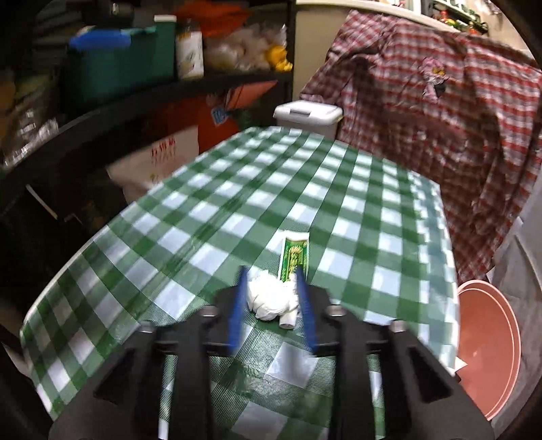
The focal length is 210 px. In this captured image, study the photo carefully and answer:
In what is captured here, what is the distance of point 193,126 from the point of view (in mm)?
483

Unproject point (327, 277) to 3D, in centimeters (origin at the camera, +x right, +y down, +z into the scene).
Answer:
(5.5, 5.5, 19.5)

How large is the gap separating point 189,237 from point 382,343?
0.716 feet

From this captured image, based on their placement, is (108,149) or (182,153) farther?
(182,153)

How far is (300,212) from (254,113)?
66.2 cm

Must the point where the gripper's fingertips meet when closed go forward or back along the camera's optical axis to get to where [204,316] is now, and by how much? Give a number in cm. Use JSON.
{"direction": "back", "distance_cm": 5.6}

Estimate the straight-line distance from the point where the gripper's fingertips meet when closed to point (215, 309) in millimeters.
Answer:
57

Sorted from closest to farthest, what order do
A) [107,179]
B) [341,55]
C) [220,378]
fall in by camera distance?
[220,378] < [107,179] < [341,55]

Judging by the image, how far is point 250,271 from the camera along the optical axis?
7.82 inches

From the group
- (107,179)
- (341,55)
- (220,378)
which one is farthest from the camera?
(341,55)

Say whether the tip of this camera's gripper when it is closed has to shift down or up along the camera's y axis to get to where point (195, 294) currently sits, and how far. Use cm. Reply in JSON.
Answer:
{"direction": "down", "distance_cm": 3.1}

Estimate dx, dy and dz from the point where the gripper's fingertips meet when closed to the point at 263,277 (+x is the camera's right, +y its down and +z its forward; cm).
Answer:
(-0.8, 1.0, 4.2)

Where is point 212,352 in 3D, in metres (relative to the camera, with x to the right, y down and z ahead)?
(-0.021, 0.046, 0.061)

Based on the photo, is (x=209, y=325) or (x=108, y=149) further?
(x=108, y=149)

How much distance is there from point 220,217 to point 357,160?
0.305 metres

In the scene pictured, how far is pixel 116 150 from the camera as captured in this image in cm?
31.2

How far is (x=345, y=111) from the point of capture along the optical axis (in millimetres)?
654

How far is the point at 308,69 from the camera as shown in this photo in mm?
642

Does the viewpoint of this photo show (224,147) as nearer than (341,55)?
Yes

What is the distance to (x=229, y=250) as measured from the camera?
216mm

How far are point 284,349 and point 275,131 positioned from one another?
47.3 cm

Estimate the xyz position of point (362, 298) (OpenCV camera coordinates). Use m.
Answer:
(0.088, 0.074, 0.177)

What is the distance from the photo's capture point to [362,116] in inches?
25.69

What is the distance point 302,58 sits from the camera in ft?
2.034

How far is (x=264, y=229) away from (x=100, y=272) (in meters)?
0.208

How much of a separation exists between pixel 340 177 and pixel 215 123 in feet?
1.334

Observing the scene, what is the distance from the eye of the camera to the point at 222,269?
0.199 m
